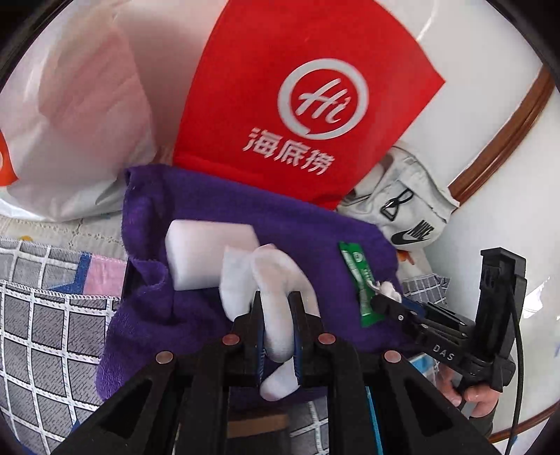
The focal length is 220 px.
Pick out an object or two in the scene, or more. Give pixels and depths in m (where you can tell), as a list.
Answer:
- purple towel (287, 223): 0.262 m
- white sock (280, 280)
- white plastic bag (76, 114)
- red paper bag (280, 86): 0.144 m
- white Nike pouch (410, 209): 0.312 m
- white sponge block (206, 252): 0.157 m

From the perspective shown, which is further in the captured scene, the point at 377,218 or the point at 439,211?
the point at 439,211

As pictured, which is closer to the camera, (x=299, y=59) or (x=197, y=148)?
(x=299, y=59)

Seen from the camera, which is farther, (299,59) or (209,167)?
(209,167)

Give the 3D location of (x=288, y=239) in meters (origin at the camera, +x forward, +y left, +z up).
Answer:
(0.257, -0.014, 0.005)

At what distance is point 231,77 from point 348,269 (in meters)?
0.26

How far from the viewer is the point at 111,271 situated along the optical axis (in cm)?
14.3

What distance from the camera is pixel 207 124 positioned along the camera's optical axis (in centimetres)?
16.6

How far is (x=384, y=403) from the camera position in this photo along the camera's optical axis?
1.94 inches

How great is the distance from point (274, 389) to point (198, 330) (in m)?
0.07

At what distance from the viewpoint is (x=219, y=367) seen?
62 millimetres

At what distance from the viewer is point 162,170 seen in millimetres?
176

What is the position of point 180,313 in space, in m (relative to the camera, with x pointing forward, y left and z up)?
(0.142, 0.071, -0.052)

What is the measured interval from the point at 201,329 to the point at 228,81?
0.641 ft

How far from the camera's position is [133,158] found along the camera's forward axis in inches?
5.86

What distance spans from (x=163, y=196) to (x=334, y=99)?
0.18 m

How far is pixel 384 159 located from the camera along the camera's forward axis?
0.27m

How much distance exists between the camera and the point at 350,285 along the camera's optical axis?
270mm
